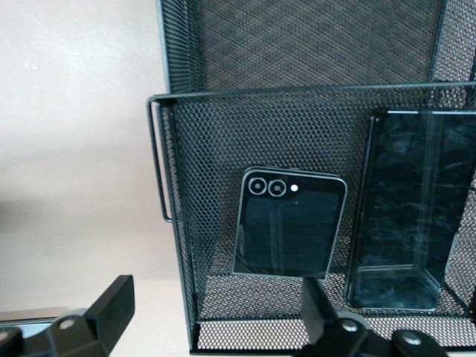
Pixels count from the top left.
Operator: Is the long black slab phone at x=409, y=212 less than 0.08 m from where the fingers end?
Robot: No.
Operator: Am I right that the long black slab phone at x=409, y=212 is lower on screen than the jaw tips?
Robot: No.
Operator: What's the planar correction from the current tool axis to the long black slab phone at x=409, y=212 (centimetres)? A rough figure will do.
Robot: right by 13; up by 3
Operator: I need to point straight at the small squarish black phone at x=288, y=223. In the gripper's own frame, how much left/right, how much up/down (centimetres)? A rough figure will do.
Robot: right by 5; up by 2
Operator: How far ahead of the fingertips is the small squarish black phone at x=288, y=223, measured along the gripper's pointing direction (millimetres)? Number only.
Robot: 50
